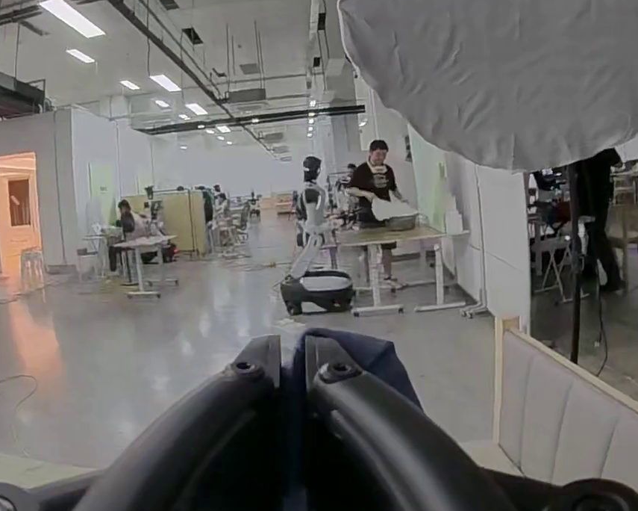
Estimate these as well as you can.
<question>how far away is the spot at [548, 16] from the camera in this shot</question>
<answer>70.2 cm, roughly.</answer>
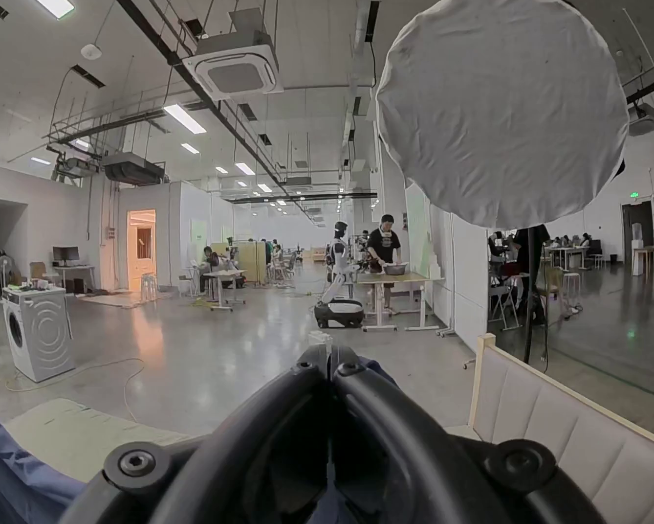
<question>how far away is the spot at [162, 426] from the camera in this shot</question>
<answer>153.3 cm, roughly.</answer>
